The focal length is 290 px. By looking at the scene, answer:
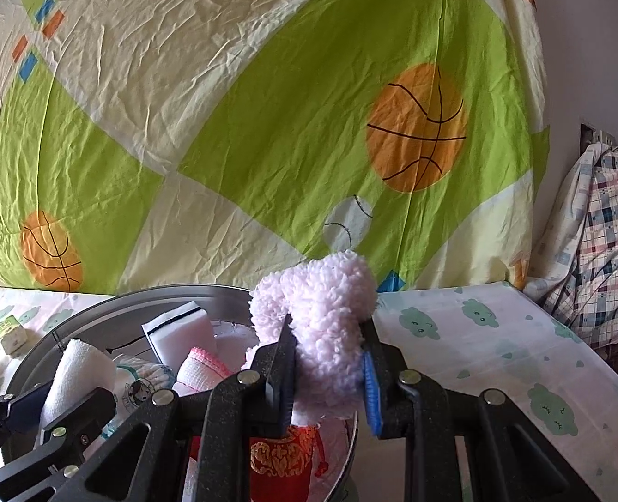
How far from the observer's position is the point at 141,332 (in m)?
0.262

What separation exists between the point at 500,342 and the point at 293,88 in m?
0.367

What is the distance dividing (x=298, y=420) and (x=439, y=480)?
0.218ft

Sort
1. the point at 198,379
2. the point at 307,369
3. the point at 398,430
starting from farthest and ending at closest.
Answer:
1. the point at 198,379
2. the point at 307,369
3. the point at 398,430

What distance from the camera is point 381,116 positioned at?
29.5 centimetres

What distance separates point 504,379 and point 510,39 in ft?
1.392

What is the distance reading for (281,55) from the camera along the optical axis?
25.0 centimetres

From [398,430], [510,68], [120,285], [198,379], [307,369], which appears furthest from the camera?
[120,285]

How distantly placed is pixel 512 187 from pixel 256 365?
0.370m

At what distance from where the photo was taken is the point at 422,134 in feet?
0.984

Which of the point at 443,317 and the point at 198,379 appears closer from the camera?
the point at 198,379

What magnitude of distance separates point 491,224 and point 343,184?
213 millimetres

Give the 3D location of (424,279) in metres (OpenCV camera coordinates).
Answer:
(0.162, 0.040, 0.377)

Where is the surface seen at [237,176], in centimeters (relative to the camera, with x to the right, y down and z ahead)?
(-8.4, -8.6, 31.7)

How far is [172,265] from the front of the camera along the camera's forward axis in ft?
1.167

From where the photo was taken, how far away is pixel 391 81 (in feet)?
0.914

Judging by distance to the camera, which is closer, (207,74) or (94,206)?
(207,74)

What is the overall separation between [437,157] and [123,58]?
0.403 m

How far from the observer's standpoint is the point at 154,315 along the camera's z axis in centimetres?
26.5

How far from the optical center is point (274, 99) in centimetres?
27.9

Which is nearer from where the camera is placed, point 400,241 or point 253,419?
point 253,419

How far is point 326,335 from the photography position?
94mm

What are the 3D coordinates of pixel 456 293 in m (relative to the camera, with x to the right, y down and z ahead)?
(0.208, 0.062, 0.360)
